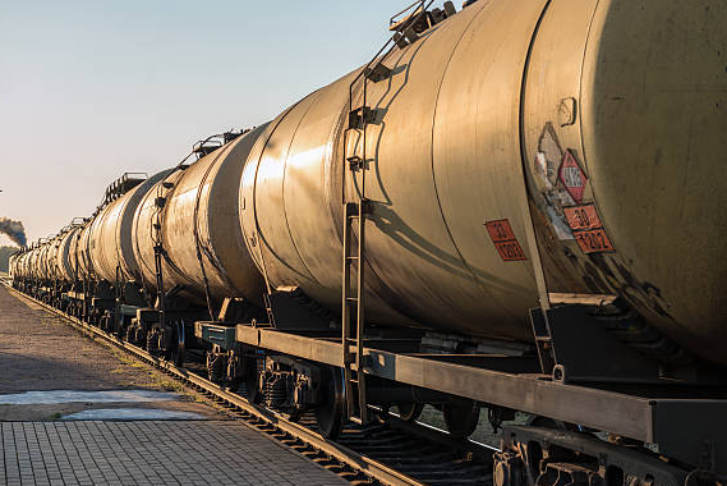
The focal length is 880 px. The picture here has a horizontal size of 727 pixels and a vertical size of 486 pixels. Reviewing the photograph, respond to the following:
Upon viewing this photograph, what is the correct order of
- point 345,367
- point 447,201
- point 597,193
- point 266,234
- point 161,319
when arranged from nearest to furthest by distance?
point 597,193 → point 447,201 → point 345,367 → point 266,234 → point 161,319

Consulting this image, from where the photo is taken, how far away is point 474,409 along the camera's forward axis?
9785 mm

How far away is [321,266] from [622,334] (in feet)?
15.1

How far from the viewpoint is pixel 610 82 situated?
4539mm

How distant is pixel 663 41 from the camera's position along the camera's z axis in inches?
176

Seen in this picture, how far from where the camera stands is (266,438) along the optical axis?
10823 millimetres

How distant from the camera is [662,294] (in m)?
4.61

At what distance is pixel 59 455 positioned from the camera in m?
9.52

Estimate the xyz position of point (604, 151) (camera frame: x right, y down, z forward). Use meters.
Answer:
(1.24, -0.47, 4.54)

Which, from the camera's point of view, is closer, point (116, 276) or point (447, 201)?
point (447, 201)

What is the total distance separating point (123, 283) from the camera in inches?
912

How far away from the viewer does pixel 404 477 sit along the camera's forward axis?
25.8ft

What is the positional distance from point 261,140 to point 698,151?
765 centimetres

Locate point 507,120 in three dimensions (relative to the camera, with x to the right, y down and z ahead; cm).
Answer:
(89, -75, 543)

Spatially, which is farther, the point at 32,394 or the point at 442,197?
the point at 32,394

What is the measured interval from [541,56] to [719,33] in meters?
1.10

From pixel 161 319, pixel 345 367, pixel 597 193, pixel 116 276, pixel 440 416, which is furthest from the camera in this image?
pixel 116 276

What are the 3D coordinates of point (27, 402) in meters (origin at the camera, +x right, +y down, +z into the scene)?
(-5.17, 2.45, 13.55)

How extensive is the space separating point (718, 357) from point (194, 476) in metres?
5.52

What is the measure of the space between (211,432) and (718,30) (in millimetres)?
8420

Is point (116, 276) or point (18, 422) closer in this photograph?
point (18, 422)

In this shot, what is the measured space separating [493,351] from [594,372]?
210 cm

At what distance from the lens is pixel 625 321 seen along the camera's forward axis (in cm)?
496
